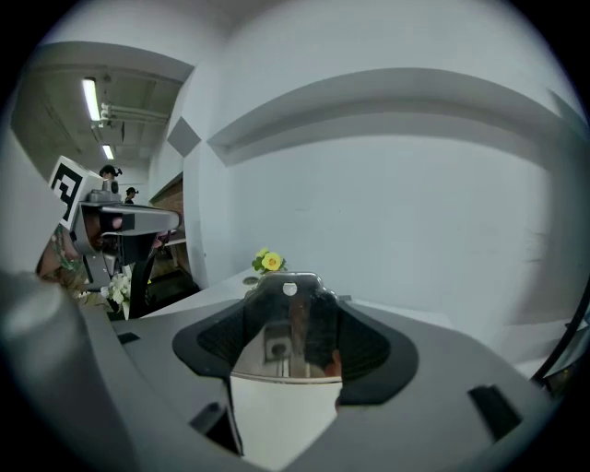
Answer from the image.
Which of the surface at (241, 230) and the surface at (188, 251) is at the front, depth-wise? surface at (241, 230)
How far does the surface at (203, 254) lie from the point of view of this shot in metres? 0.804
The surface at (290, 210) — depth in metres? 0.627
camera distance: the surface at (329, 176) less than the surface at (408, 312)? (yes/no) No
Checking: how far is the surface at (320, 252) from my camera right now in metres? 0.581
